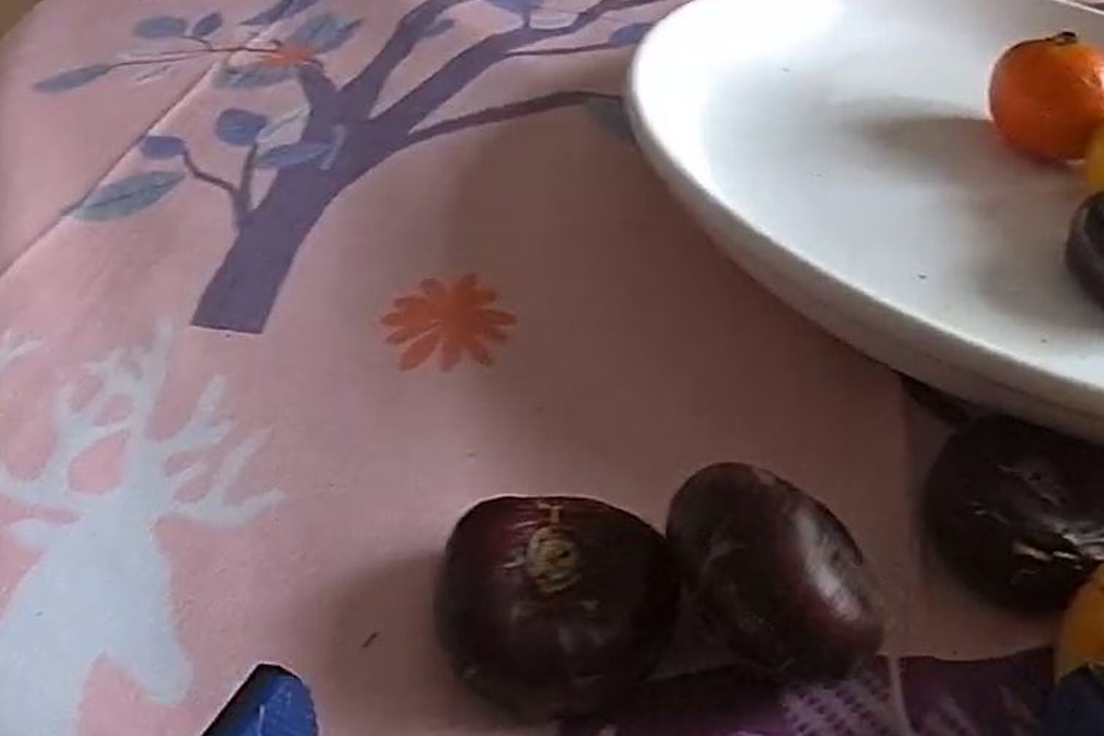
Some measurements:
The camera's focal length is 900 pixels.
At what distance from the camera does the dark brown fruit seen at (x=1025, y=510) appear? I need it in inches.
Roughly 6.0 in from the viewpoint.
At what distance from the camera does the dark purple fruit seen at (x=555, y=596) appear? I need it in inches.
Roughly 5.5 in from the viewpoint.
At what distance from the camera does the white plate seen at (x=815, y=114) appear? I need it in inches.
Roughly 10.8 in from the viewpoint.
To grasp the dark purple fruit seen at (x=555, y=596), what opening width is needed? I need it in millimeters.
The dark purple fruit seen at (x=555, y=596): about 40 mm.
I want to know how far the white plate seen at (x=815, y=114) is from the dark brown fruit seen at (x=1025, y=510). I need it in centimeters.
Straight line: 17.0 cm.
